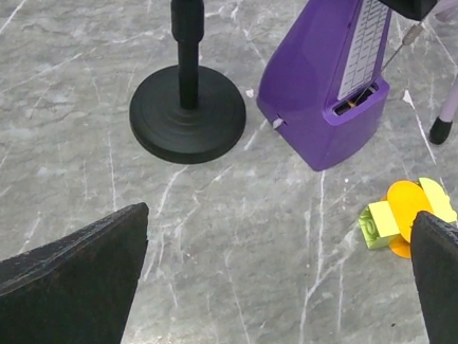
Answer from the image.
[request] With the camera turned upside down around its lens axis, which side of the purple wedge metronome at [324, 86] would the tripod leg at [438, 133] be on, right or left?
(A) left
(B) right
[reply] (A) left
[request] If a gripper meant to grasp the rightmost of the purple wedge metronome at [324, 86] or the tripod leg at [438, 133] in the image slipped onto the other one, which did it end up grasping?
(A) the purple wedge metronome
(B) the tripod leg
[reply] (A) the purple wedge metronome
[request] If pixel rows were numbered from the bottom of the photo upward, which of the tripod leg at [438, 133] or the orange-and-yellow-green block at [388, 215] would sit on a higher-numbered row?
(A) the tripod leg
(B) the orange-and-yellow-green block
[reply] (A) the tripod leg
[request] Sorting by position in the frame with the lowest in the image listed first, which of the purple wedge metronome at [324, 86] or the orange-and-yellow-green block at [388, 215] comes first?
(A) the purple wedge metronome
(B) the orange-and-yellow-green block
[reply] (B) the orange-and-yellow-green block
